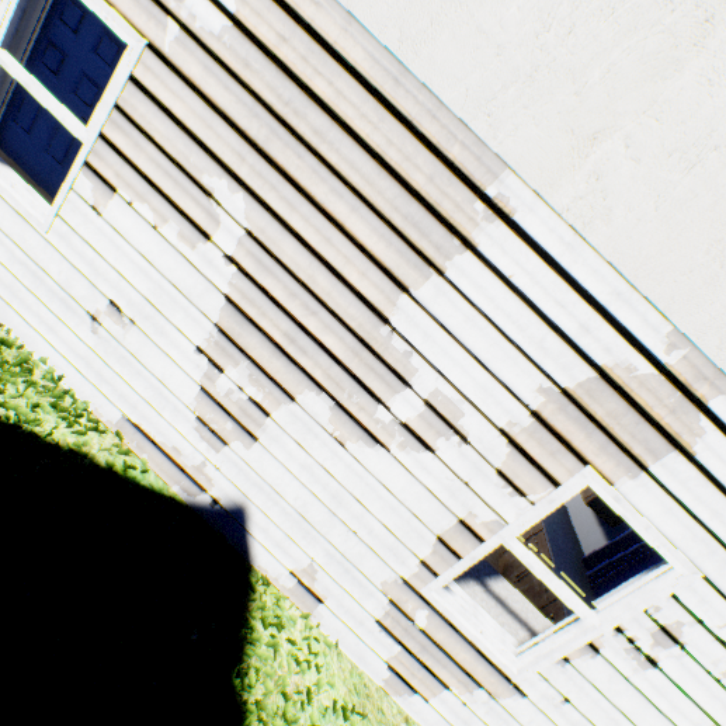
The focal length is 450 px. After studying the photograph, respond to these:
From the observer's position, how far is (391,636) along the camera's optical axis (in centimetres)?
362

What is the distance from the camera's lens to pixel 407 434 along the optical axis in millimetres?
3174

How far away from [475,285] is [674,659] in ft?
9.73

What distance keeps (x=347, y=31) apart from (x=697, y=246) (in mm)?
2351

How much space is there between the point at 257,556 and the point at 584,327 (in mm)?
3070

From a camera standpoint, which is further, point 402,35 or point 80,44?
point 80,44

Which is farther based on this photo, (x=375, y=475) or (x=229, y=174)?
(x=375, y=475)

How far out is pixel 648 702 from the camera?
322 centimetres

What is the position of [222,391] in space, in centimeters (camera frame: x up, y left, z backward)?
(-22, 108, -345)

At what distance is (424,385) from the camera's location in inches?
121

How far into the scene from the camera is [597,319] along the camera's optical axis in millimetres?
2710

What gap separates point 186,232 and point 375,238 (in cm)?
138

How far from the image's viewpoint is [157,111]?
306cm

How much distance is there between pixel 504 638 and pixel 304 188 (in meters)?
3.83

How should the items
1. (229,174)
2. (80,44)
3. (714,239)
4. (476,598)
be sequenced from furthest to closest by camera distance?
(80,44), (476,598), (229,174), (714,239)

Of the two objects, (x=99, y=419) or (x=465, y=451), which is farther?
(x=99, y=419)

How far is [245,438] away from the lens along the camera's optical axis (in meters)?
3.51

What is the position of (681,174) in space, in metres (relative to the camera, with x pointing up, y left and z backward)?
(1.02, -1.73, -2.45)

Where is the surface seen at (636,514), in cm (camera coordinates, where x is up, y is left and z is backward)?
(-99, -179, -291)

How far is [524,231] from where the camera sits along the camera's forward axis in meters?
2.69

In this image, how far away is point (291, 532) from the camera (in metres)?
3.61

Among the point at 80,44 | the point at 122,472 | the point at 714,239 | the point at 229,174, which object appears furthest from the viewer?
the point at 80,44

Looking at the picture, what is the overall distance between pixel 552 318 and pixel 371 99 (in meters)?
1.72
